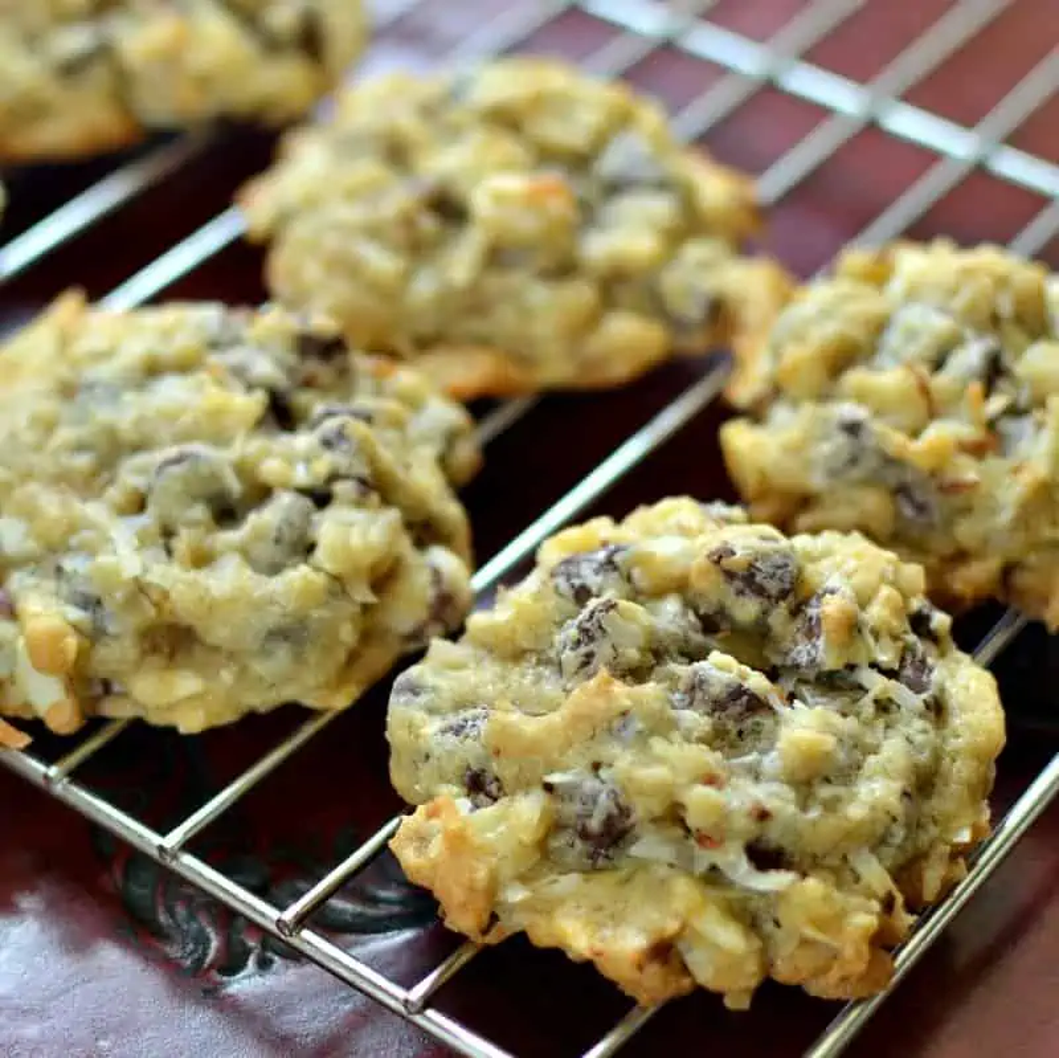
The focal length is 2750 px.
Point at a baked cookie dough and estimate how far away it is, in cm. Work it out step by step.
Location: (700, 754)
Endpoints: (393, 764), (1002, 738)
Apparent size = sqrt((1002 - 393)^2 + (764 - 738)^2) = 610 px
Real size ≈ 6.5 cm
Depth = focal length * real size / apparent size = 2750 * 6.5 / 610 = 29.3 cm
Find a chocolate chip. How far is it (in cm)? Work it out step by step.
Location: (757, 571)
Endpoints: (707, 556), (797, 581)
Apparent size = sqrt((797 - 707)^2 + (581 - 556)^2) = 93 px
Real size ≈ 1.0 cm
Depth = focal length * real size / apparent size = 2750 * 1.0 / 93 = 29.6 cm
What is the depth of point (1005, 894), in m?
0.310
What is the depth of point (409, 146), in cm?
38.1
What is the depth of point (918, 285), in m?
0.345
